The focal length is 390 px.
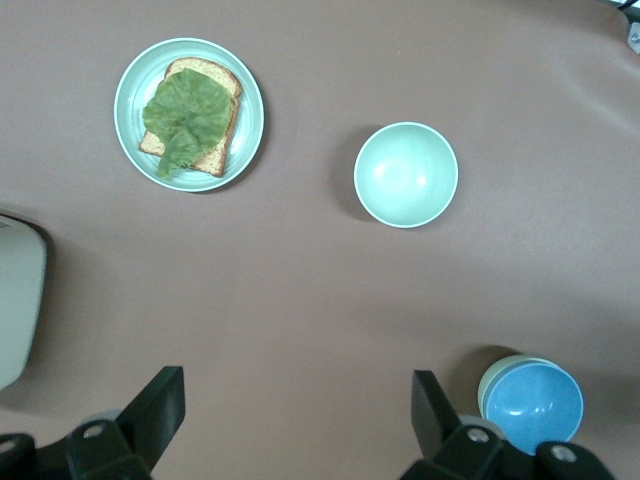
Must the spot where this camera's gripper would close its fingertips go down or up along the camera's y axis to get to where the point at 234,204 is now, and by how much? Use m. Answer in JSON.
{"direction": "up", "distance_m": 0.119}

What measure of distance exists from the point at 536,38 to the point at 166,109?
514 millimetres

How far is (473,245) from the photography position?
0.57 metres

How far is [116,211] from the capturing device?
554 millimetres

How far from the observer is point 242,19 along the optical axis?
1.714ft

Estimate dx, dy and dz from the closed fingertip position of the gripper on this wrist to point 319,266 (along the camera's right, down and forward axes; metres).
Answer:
(0.005, -0.030, 0.403)

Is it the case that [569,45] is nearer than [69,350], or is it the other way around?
[569,45]

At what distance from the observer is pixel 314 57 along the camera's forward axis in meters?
0.53

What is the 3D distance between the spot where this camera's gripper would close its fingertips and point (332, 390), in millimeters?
456

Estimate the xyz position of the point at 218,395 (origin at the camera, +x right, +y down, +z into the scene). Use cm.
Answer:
(-16.0, 23.1, 58.9)

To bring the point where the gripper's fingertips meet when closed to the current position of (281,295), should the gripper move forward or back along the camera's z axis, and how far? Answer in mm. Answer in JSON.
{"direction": "forward", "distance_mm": 408}

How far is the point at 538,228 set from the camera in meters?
0.56

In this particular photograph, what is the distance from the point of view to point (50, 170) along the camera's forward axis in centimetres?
54.5

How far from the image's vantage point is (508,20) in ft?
1.73

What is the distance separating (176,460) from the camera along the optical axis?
0.60 meters

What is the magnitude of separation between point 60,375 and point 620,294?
33.66 inches

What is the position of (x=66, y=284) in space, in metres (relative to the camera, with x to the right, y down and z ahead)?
(-0.378, 0.059, 0.566)

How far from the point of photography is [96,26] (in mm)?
521

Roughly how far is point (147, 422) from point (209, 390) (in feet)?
1.68

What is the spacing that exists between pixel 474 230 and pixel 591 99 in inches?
9.61

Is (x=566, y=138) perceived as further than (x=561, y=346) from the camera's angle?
No

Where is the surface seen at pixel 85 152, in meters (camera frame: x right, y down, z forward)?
(-0.336, -0.130, 0.543)

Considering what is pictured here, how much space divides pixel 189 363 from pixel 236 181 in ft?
0.93

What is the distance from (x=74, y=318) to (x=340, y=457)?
45.7 centimetres
